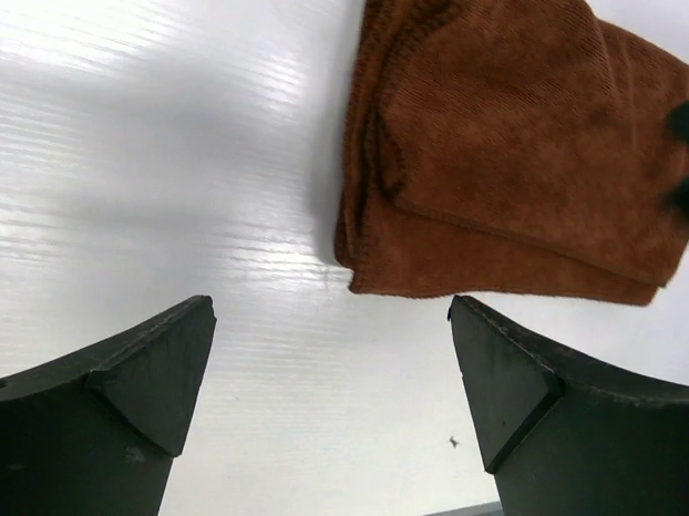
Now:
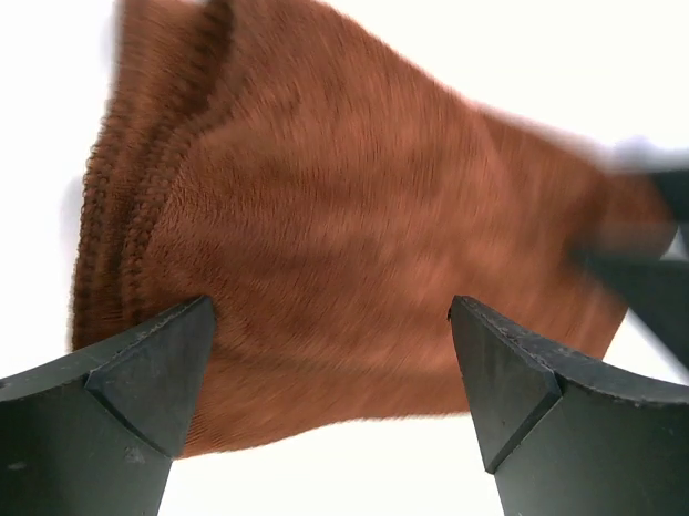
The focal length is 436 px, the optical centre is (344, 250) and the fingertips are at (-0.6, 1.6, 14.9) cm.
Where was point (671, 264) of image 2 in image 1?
out of view
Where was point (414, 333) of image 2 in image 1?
[541, 207]
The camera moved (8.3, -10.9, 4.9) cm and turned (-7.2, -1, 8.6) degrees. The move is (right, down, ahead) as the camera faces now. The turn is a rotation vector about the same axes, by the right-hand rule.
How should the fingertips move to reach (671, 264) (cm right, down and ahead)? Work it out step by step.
In image 1: out of view, so can't triangulate
Depth ≈ 14.9 cm
Right of the camera ≈ 11.5 cm
Down from the camera ≈ 0.5 cm
From the fingertips = (right, down, depth) − fingertips = (11.5, 0.5, 14.9) − (-0.6, 1.6, 14.9) = (12.1, -1.1, 0.0) cm
Between the fingers? no
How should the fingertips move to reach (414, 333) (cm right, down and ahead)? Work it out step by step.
In image 1: (541, 207)
Lens distortion: small
Corrected for the turn = (541, 207) rotated by (7.2, 1, -8.6) degrees = (542, 119)
Shift in y = 119 − 333 = -214 px
Pixels from centre = 119 − 250 = -131 px
Depth = (focal length × move down − pixels from centre × move ahead) ÷ shift = (436 × (-10.9) − (-131) × 4.9) ÷ (-214) = (-4752.4 − (-641.9)) ÷ (-214) = -4110.5 ÷ (-214) = 19.2 cm
Right of the camera = (x − centre x) × depth ÷ focal length = (414 − 344) × 19.2 ÷ 436 = 3.1 cm
Down from the camera = (y − centre y) × depth ÷ focal length = (333 − 250) × 19.2 ÷ 436 = 3.7 cm
From the fingertips = (right, down, depth) − fingertips = (3.1, 3.7, 19.2) − (-0.6, 1.6, 14.9) = (3.7, 2.1, 4.3) cm
Between the fingers? no
